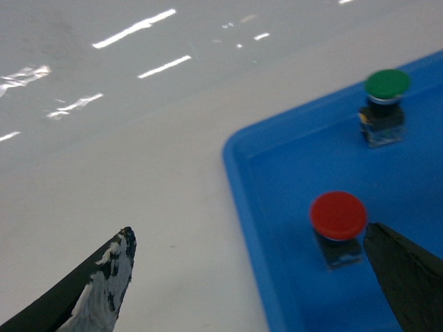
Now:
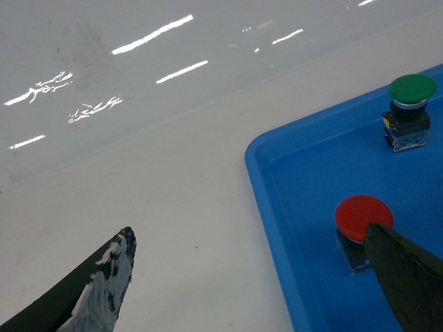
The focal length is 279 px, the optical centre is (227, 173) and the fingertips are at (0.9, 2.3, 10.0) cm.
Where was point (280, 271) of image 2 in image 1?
[257, 270]
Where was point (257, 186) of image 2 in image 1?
[234, 183]
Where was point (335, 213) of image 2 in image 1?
[310, 210]
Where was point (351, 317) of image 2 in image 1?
[326, 314]
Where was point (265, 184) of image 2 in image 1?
[242, 181]
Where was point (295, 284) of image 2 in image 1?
[271, 283]
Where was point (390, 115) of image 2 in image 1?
[366, 111]
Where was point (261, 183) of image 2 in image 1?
[237, 180]
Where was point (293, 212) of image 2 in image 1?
[270, 209]
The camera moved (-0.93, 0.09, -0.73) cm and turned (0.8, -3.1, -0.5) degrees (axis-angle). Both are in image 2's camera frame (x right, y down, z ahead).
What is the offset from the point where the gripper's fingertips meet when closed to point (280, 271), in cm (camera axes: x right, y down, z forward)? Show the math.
In image 1: (257, 270)
Lens distortion: small
Corrected for the turn = (257, 270) rotated by (-0.8, 3.1, 0.5) degrees = (272, 275)
Parallax in x = 272 − 280 = -8 px, too small to triangulate
Depth ≈ 23.6 cm
Right of the camera = (x − centre x) × depth / focal length = (280 − 227) × 23.6 / 279 = 4.5 cm
Down from the camera = (y − centre y) × depth / focal length = (271 − 173) × 23.6 / 279 = 8.3 cm
Offset = (right, down, depth) − fingertips = (4.5, 8.3, 23.6) − (0.9, 2.3, 10.0) = (3.6, 6.0, 13.6) cm
Between the fingers? no
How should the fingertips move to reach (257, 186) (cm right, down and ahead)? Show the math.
In image 1: (234, 183)
Lens distortion: small
Corrected for the turn = (234, 183) rotated by (-0.8, 3.1, 0.5) degrees = (249, 187)
Parallax in x = 249 − 257 = -8 px, too small to triangulate
Depth ≈ 30.3 cm
Right of the camera = (x − centre x) × depth / focal length = (257 − 227) × 30.3 / 279 = 3.3 cm
Down from the camera = (y − centre y) × depth / focal length = (186 − 173) × 30.3 / 279 = 1.4 cm
Offset = (right, down, depth) − fingertips = (3.3, 1.4, 30.3) − (0.9, 2.3, 10.0) = (2.4, -0.9, 20.3) cm
Between the fingers? no
